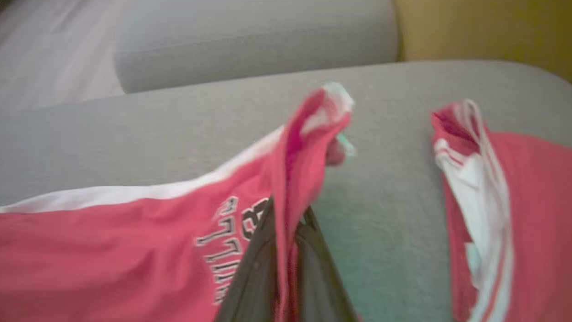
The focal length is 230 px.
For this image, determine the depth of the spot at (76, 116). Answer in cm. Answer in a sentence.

The distance between the lens and the spot at (76, 116) is 27.4 centimeters.

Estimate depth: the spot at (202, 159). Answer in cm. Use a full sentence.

The distance from the camera to the spot at (202, 159) comes out to 20.9 centimeters.

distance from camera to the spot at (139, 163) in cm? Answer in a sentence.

The z-distance from the camera to the spot at (139, 163) is 21.5 centimeters.

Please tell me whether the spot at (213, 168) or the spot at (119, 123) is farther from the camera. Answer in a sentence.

Ranking the spot at (213, 168) and the spot at (119, 123) by depth, the farther comes out as the spot at (119, 123).

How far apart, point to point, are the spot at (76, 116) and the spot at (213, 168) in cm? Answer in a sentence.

The segment joining the spot at (76, 116) and the spot at (213, 168) has a length of 21.5 centimeters.

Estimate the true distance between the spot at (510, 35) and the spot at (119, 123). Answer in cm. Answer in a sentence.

A straight line from the spot at (510, 35) to the spot at (119, 123) would be 52.5 centimeters long.

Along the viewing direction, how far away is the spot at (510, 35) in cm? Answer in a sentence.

The z-distance from the camera to the spot at (510, 35) is 31.4 centimeters.

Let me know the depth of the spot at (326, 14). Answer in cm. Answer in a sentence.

Relative to the camera, the spot at (326, 14) sits at a depth of 39.5 centimeters.

